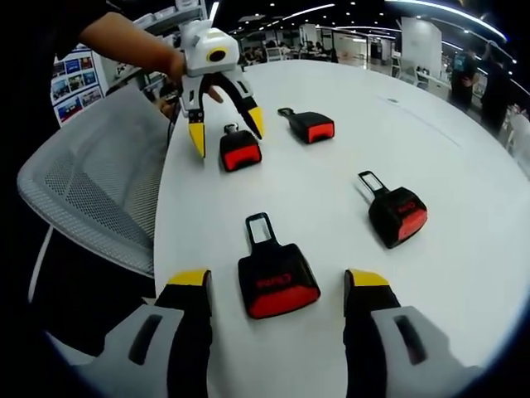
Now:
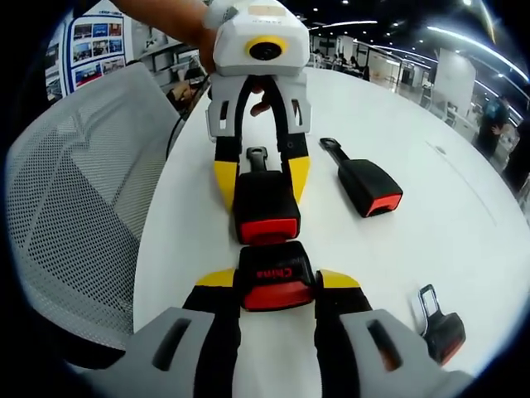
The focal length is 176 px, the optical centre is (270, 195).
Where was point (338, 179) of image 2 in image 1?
[290, 129]
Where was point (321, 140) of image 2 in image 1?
[279, 110]
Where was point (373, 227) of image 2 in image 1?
[317, 149]
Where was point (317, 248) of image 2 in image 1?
[275, 167]
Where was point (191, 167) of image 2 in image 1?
[182, 148]
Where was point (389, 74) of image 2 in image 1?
[357, 52]
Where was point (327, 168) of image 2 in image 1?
[282, 125]
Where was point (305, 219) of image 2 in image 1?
[265, 154]
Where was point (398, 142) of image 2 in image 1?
[351, 100]
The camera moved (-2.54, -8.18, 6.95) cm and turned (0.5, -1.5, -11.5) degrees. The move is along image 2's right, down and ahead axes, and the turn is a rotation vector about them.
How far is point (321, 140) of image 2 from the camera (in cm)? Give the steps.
In image 1: (279, 110)
Lens distortion: too large to triangulate
Depth by eye ≈ 29.3 cm
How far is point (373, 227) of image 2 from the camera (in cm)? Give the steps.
In image 1: (317, 149)
Lens distortion: too large to triangulate
Depth by eye ≈ 17.0 cm
